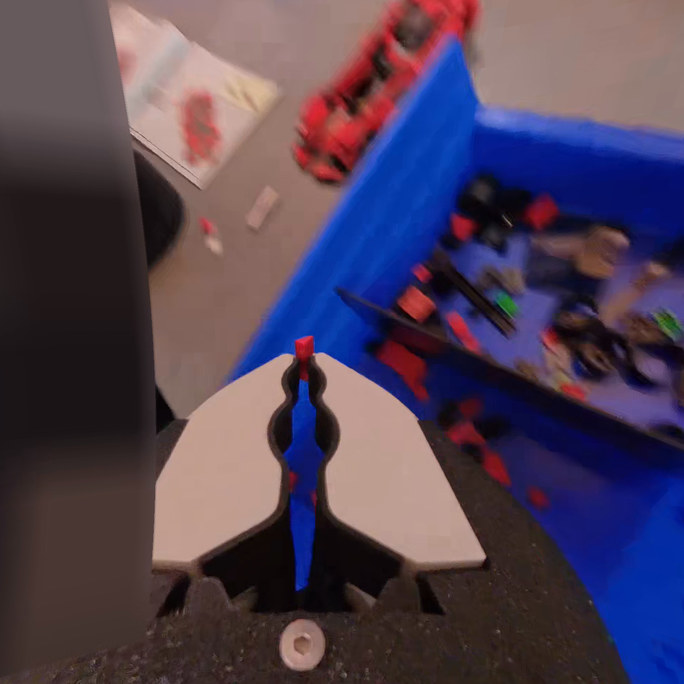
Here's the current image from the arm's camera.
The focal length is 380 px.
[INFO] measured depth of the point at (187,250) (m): 0.37
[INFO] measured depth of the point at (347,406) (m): 0.10
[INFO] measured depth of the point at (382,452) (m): 0.08
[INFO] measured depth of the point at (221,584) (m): 0.06
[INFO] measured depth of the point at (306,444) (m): 0.27
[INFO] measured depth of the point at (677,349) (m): 0.21
